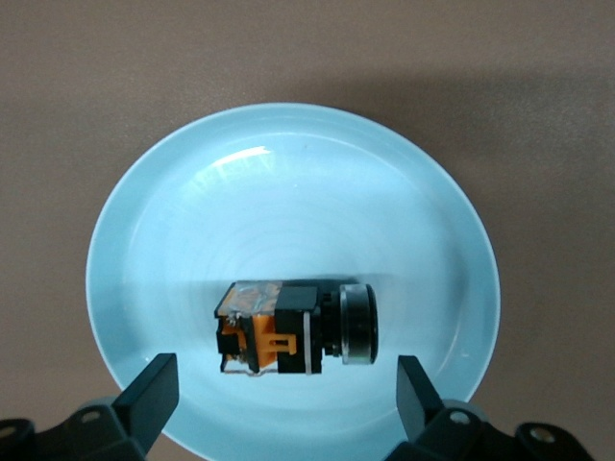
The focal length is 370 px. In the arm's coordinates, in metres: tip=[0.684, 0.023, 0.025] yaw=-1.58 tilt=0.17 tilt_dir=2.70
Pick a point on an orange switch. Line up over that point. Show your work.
Orange switch: at (293, 331)
Where the gripper would land: (294, 343)
Gap right in the image: about 0.005 m
Gap up in the image: about 0.026 m
Image right, in the arm's axes = (cos(yaw), sin(yaw)) = (cos(-1.58), sin(-1.58)) = (-0.009, -1.000)
Image up, in the arm's axes = (-sin(yaw), cos(yaw)) = (1.000, -0.009)
Move = gap right * image right + gap up * image up = 0.005 * (-0.009, -1.000) + 0.026 * (1.000, -0.009) = (0.026, -0.005) m
Target = tip + move = (0.684, 0.023) + (0.026, -0.005) = (0.710, 0.018) m
Length of the move = sqrt(0.026^2 + (-0.005)^2) = 0.026 m
Already lined up (within 0.02 m)? 0.026 >= 0.02, so no
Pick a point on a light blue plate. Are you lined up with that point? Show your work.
Light blue plate: at (288, 183)
Where the gripper would land: (294, 343)
Gap right in the image: about 0.001 m
Gap up in the image: about 0.082 m
Image right, in the arm's axes = (cos(yaw), sin(yaw)) = (cos(-1.58), sin(-1.58)) = (-0.009, -1.000)
Image up, in the arm's axes = (-sin(yaw), cos(yaw)) = (1.000, -0.009)
Move = gap right * image right + gap up * image up = 0.001 * (-0.009, -1.000) + 0.082 * (1.000, -0.009) = (0.082, -0.002) m
Target = tip + move = (0.684, 0.023) + (0.082, -0.002) = (0.766, 0.021) m
Length of the move = sqrt(0.082^2 + (-0.002)^2) = 0.082 m
Lined up (within 0.02 m)? 0.082 >= 0.02, so no
